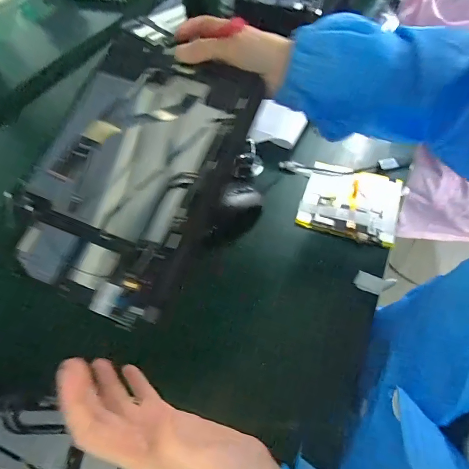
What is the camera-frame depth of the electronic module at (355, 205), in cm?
50.1
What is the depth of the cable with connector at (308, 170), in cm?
53.5
